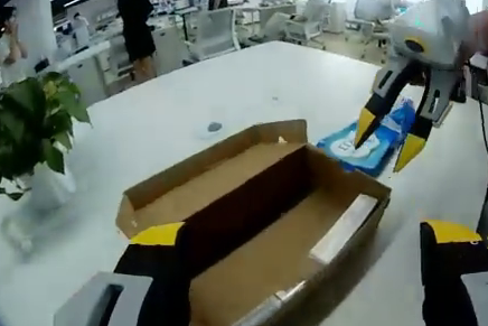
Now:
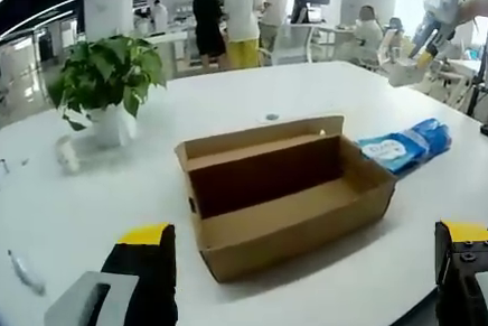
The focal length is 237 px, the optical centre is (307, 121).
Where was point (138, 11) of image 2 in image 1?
[59, 29]
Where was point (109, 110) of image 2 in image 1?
[36, 171]
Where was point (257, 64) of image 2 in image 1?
[185, 60]
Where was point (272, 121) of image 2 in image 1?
[216, 134]
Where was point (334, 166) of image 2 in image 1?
[304, 180]
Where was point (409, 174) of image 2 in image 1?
[387, 163]
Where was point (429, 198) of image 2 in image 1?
[416, 190]
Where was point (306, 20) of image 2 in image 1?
[224, 3]
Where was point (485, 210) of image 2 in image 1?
[473, 186]
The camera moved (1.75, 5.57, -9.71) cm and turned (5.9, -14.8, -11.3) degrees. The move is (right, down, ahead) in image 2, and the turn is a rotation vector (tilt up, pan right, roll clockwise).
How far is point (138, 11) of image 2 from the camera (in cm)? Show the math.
Same point in image 1: (59, 29)
Lens distortion: too large to triangulate
Depth ≈ 470.8 cm
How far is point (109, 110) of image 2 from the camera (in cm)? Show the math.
Same point in image 1: (36, 171)
Lens distortion: too large to triangulate
Depth ≈ 44.5 cm
